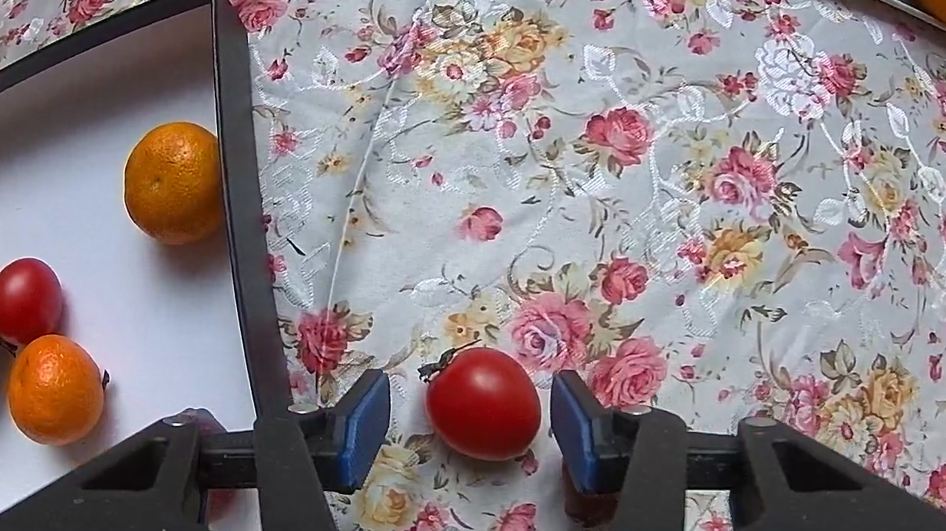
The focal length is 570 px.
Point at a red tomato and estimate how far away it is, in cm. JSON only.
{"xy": [483, 404], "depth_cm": 16.1}
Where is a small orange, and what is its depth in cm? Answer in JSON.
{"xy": [55, 388], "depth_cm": 15.4}
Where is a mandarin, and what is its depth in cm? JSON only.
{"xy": [174, 181], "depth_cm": 16.4}
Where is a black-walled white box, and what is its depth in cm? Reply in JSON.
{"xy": [238, 180], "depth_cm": 17.1}
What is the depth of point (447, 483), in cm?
17.9
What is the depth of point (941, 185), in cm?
19.7
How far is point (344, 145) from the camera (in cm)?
20.2
